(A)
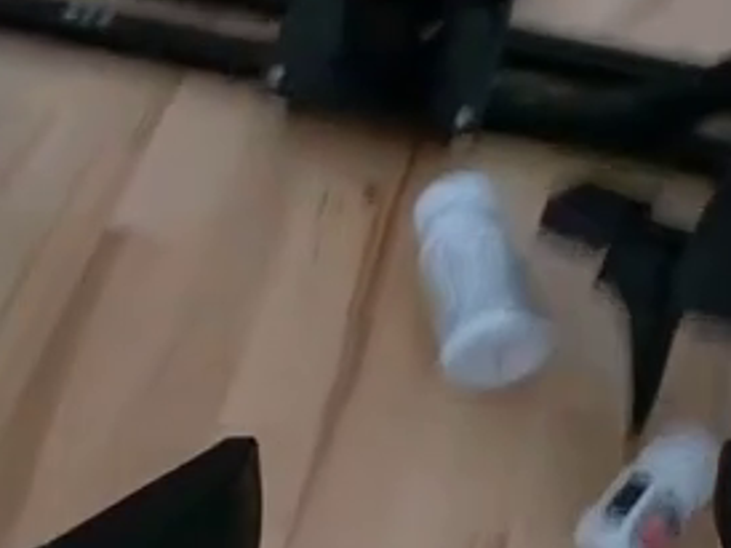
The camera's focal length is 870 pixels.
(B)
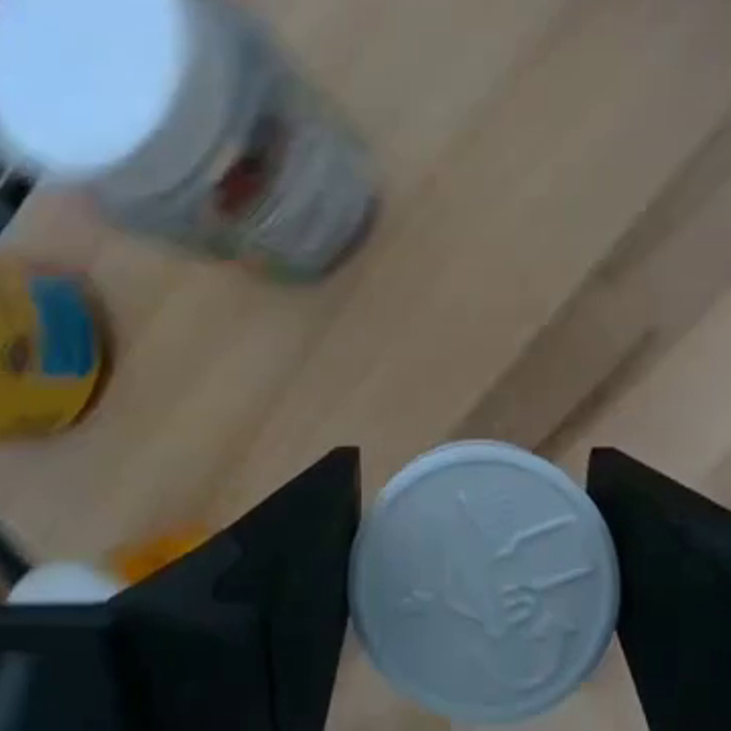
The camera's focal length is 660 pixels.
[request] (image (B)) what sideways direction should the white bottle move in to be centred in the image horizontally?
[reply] right
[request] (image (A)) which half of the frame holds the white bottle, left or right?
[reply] right
